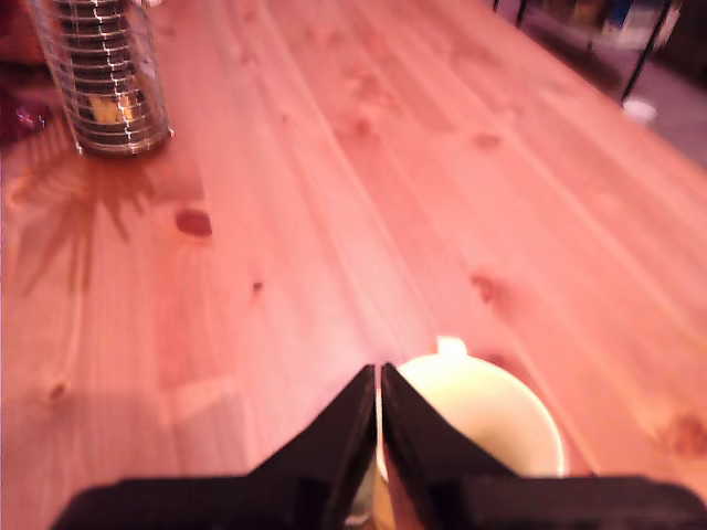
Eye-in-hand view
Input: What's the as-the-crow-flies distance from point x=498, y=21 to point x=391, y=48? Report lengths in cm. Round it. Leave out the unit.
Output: 22
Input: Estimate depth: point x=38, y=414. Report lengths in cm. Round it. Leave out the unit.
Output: 29
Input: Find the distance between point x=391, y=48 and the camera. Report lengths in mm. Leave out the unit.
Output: 691
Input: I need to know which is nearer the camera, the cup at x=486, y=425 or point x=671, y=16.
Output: cup at x=486, y=425
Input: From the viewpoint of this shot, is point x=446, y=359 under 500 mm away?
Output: yes
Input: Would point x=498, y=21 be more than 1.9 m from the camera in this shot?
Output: no
